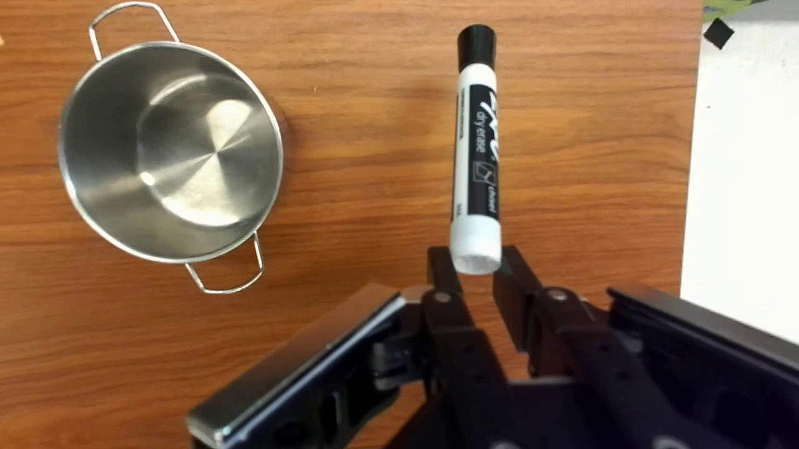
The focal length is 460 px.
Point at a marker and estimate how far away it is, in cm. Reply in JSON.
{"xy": [475, 231], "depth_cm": 16.0}
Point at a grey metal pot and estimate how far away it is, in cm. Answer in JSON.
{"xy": [173, 128], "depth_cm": 26.6}
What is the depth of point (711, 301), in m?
1.226
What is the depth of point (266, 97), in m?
0.268
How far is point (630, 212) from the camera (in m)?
0.309
